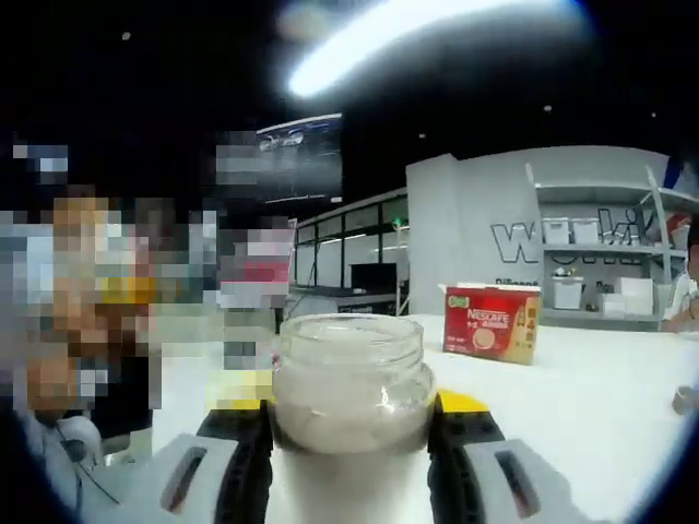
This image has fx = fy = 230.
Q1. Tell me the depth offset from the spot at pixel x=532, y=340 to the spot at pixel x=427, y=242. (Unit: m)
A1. Approximately 2.316 m.

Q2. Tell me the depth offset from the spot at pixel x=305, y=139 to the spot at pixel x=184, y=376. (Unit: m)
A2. Approximately -0.350 m.

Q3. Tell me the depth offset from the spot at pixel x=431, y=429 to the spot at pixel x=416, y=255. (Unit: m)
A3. Approximately 2.719 m.

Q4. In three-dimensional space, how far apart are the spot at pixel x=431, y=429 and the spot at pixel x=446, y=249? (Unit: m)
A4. Approximately 2.720 m.

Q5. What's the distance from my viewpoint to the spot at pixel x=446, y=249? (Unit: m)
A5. Approximately 2.536 m.

